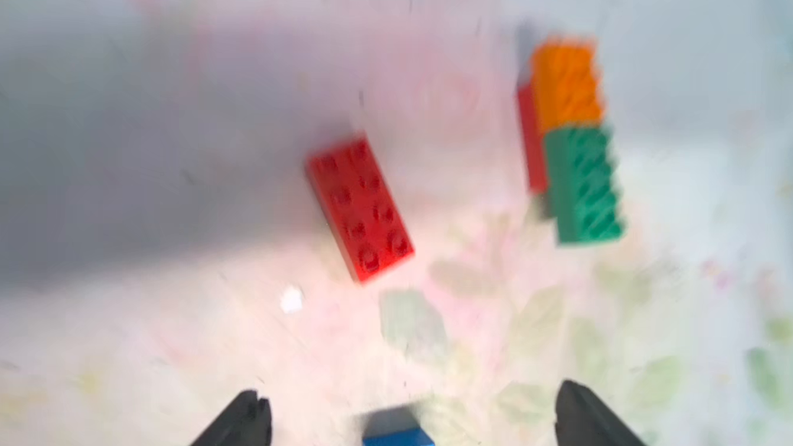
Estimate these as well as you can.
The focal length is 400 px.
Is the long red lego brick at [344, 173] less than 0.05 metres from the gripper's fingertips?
No
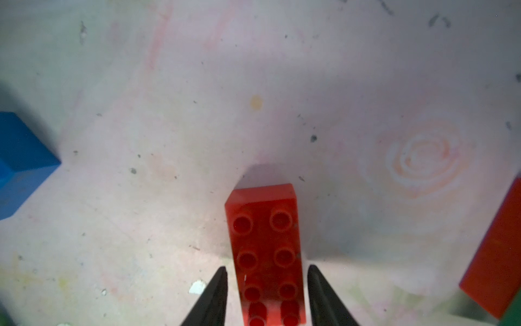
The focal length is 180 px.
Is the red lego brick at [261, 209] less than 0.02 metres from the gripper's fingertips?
No
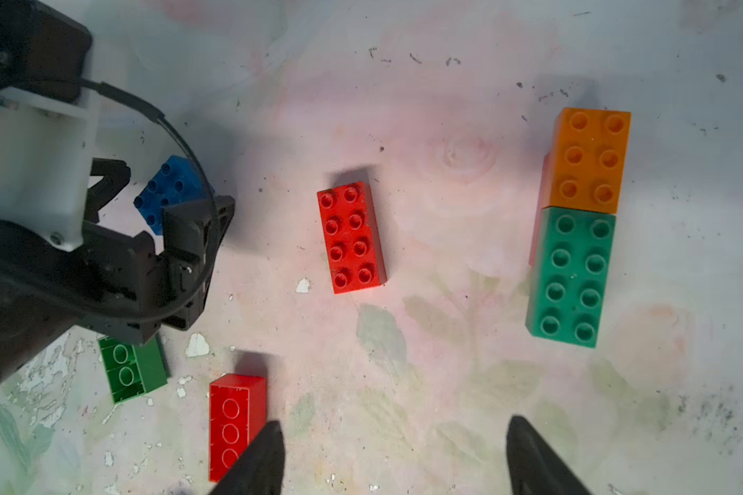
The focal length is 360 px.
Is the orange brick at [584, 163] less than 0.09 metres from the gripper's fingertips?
No
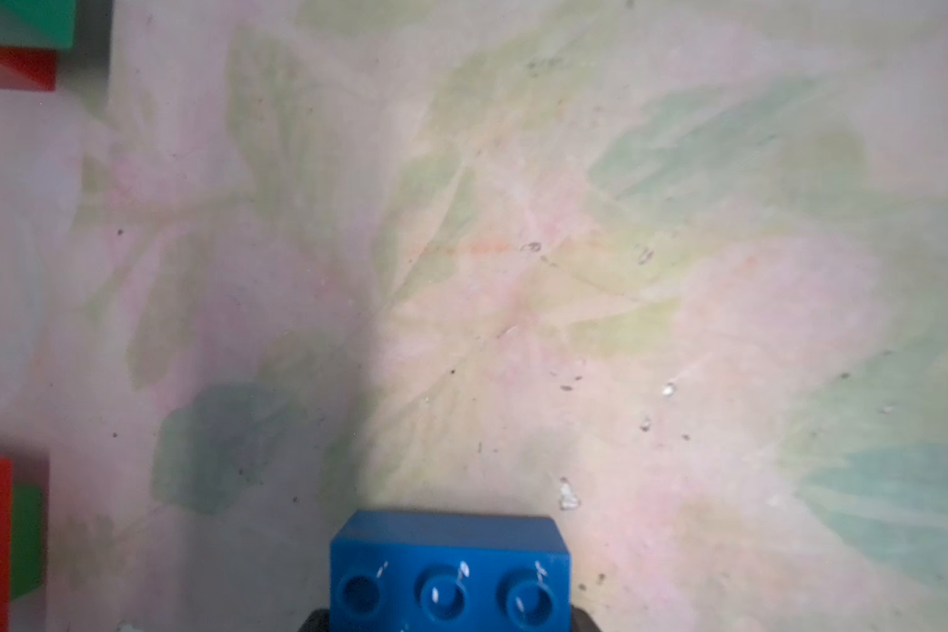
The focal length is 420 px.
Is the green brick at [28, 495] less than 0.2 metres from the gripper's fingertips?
Yes
